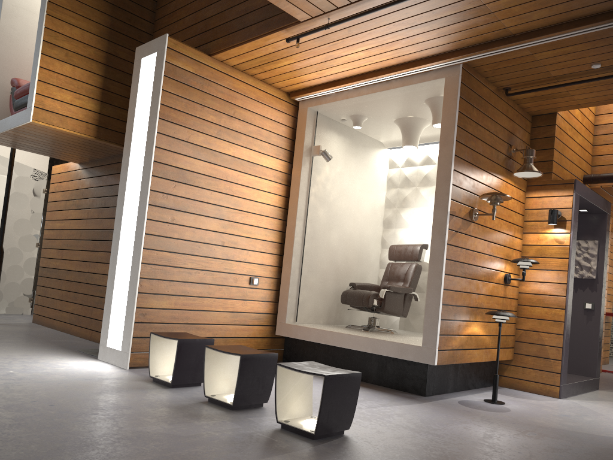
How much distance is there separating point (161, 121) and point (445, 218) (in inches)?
107

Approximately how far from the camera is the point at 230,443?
113 inches

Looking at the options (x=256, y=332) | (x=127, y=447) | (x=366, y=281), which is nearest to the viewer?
(x=127, y=447)

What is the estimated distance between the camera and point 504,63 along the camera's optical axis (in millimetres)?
4766

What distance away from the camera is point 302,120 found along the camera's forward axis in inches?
239

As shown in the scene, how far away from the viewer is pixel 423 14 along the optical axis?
4082 millimetres

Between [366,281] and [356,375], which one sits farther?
[366,281]

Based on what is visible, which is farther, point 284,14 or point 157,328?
point 157,328

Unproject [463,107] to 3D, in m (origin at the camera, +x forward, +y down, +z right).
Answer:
(4.82, -1.35, 1.42)

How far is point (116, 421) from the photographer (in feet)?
10.1

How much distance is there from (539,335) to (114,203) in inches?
198

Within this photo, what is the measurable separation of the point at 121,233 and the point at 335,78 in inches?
105

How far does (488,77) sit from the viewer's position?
5101 mm

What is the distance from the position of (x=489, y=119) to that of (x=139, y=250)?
141 inches

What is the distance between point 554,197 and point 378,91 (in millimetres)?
2253

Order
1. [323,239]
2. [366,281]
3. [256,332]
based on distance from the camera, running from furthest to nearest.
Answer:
[366,281] > [323,239] > [256,332]

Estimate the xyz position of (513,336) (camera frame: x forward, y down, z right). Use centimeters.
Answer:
(584, 88, 229)

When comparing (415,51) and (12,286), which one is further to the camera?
(12,286)

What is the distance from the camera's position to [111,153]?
6.26m

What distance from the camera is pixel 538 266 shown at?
5.78 meters

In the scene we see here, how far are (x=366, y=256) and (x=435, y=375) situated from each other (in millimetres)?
2306

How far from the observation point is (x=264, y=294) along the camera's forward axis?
19.3 ft

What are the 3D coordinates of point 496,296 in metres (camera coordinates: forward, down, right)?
(5.52, 0.41, 1.98)
